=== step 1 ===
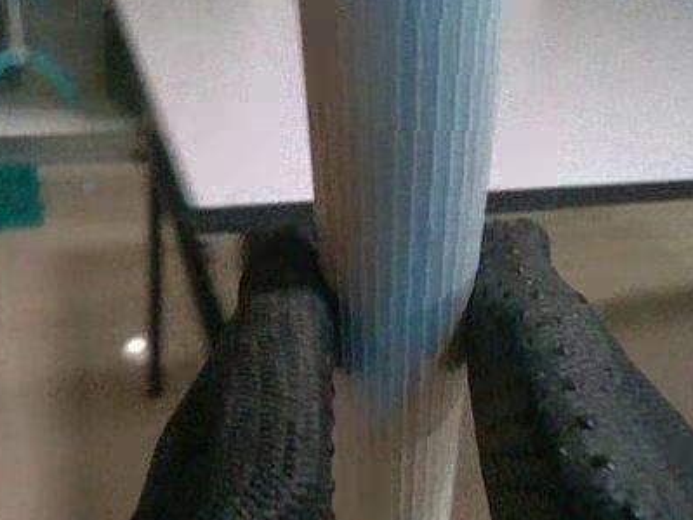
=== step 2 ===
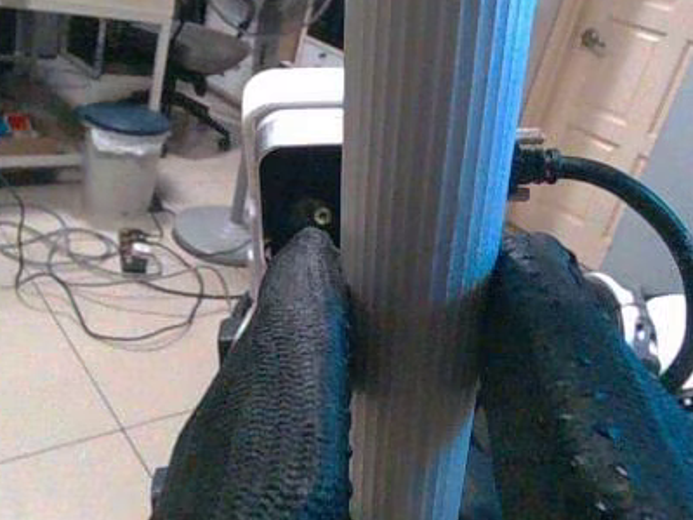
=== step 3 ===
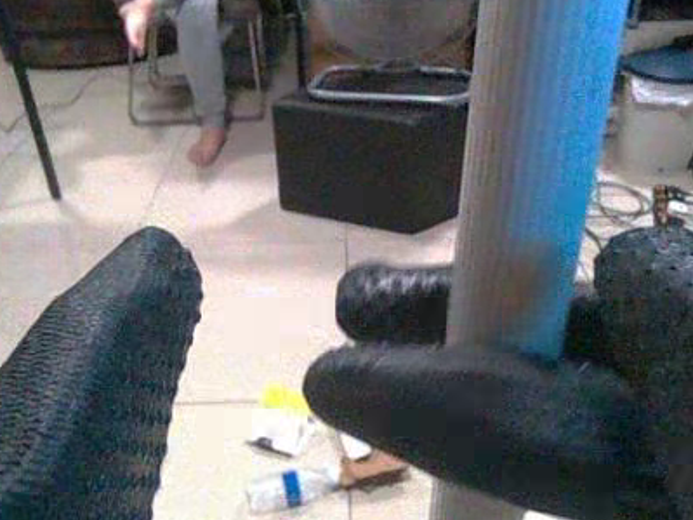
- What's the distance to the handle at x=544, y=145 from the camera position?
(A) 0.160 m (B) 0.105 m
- B
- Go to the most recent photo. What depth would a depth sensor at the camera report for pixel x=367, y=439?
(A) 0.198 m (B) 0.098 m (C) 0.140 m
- C
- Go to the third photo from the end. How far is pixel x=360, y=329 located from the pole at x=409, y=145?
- 0.027 m
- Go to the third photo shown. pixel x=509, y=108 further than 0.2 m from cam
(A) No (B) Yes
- A
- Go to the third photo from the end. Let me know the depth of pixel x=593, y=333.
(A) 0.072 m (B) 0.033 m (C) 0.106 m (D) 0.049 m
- A
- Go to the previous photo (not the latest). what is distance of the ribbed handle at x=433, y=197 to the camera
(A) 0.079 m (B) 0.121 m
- A
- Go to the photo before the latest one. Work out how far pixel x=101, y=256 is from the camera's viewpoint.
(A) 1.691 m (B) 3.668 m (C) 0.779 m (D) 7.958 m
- A
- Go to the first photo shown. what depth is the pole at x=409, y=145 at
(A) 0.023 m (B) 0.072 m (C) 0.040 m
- B
